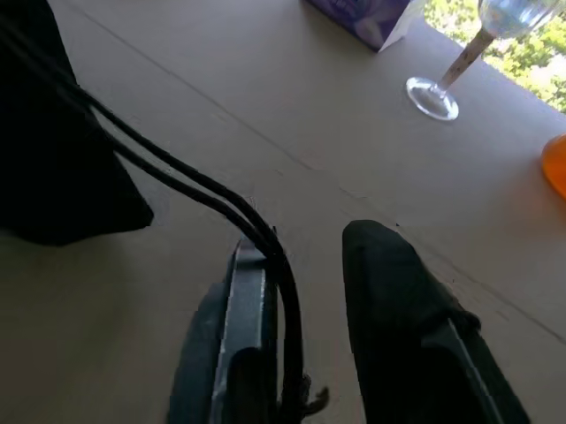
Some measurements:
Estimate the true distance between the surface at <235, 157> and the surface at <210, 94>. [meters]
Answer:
Roughly 0.066 m in a straight line.
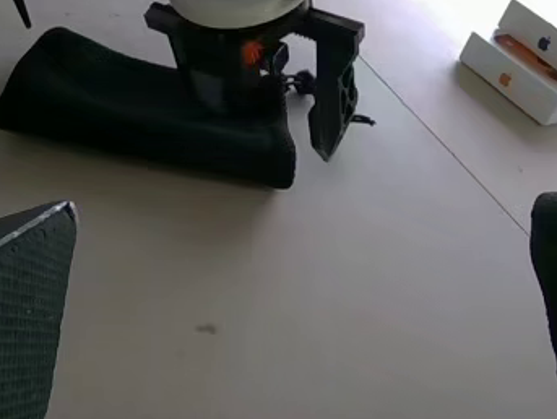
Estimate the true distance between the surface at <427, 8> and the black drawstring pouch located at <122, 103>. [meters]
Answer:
Roughly 0.358 m in a straight line.
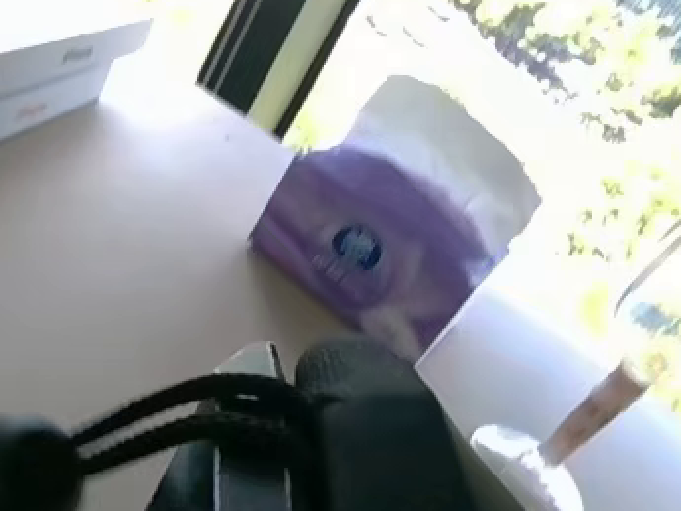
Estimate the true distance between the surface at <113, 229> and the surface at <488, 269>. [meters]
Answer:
Roughly 0.188 m in a straight line.
